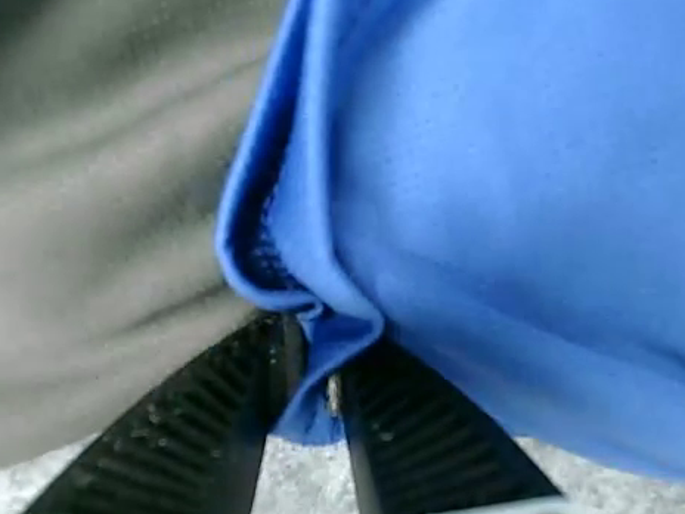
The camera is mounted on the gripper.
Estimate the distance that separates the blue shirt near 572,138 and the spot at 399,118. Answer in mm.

35

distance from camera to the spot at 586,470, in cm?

16.1

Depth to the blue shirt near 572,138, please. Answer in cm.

13.4

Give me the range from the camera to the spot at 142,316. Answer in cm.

14.3

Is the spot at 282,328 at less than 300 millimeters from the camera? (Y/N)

Y

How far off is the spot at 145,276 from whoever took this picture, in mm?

139

